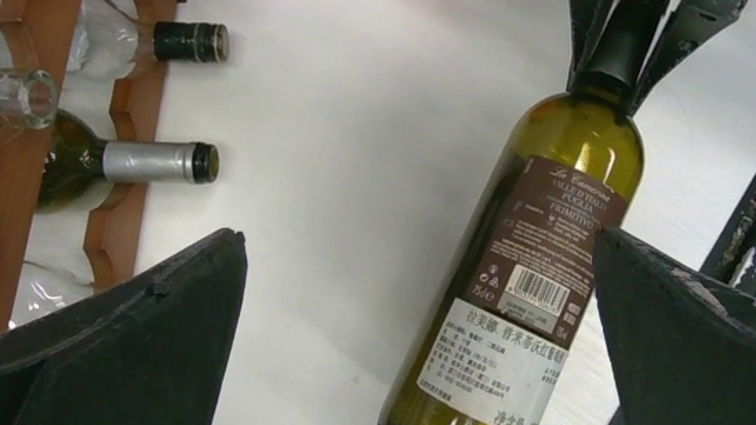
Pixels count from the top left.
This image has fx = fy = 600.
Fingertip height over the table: 26 cm
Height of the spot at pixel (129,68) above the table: 4 cm
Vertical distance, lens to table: 40 cm
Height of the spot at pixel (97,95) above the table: 4 cm
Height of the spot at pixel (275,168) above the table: 0 cm
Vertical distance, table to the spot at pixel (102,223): 4 cm
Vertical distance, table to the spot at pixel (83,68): 5 cm
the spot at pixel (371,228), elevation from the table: 0 cm
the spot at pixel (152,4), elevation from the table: 3 cm
